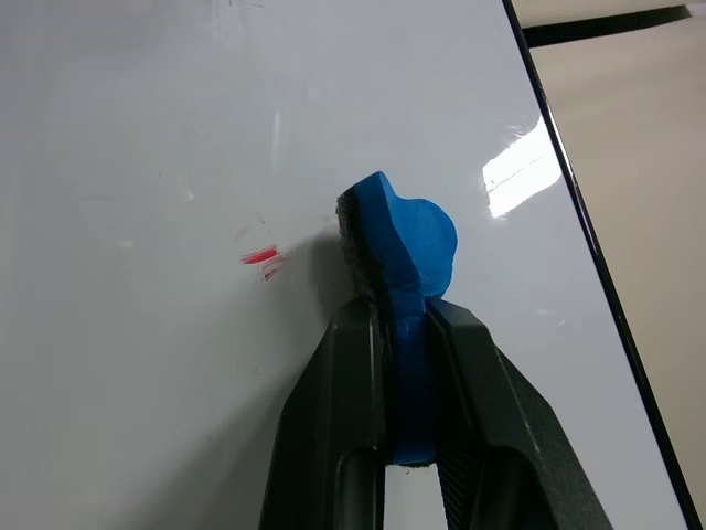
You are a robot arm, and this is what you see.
Query: please estimate depth for the blue eraser
(Use N/A if it's out of view.)
Result: 97 millimetres
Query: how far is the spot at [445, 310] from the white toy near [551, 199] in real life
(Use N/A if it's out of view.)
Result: N/A
